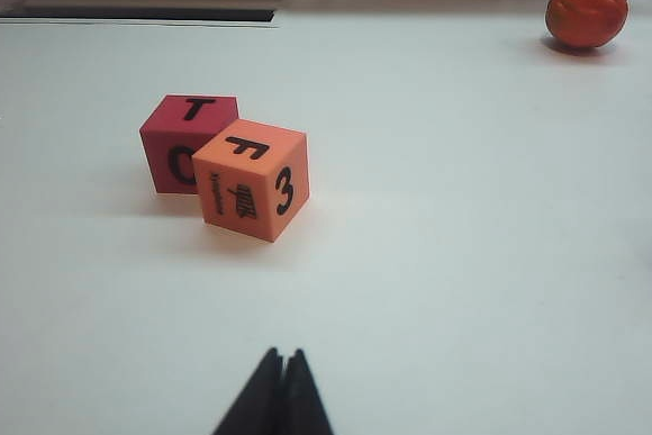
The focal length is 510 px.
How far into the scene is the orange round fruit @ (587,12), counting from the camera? Its depth is about 19.9 inches.
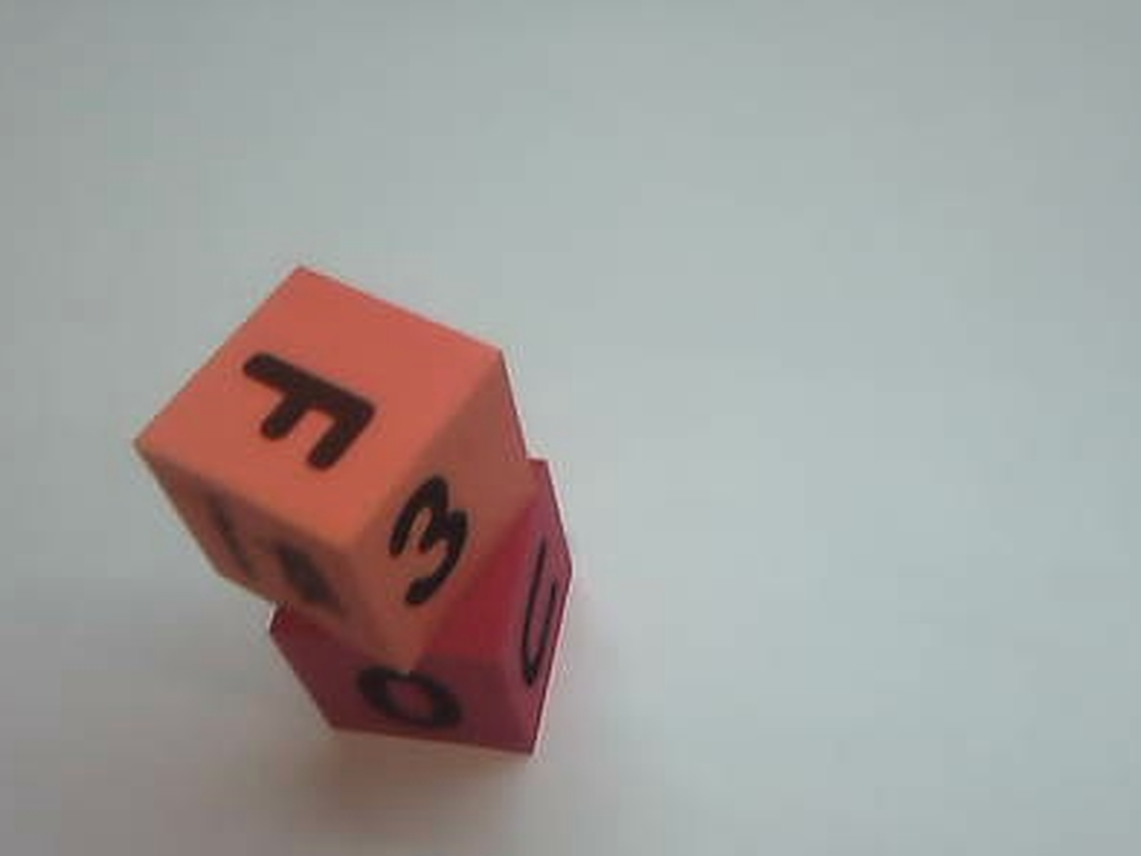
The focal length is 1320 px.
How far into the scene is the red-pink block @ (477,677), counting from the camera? Its depth is about 10.8 inches.
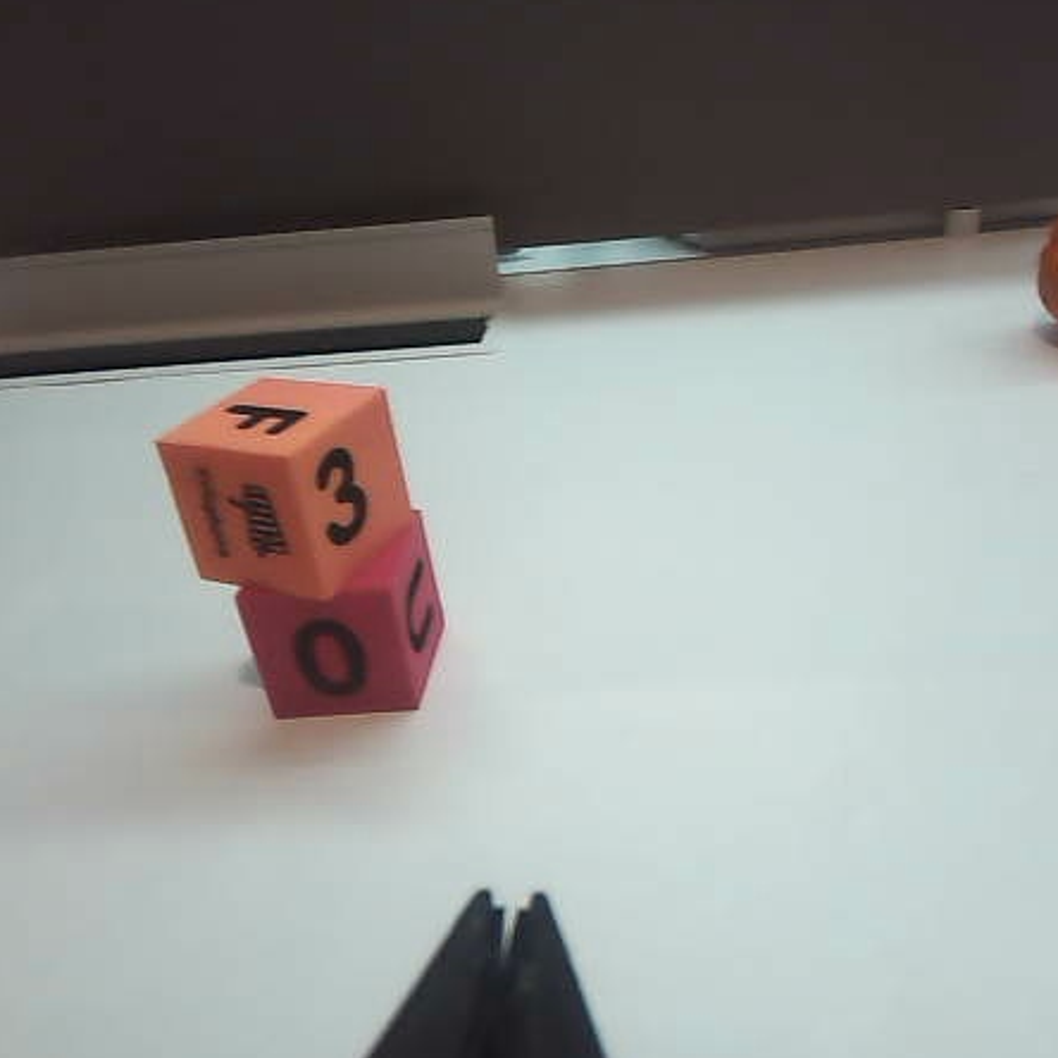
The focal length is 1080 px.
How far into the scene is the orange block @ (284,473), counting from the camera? Its depth is about 12.4 inches.
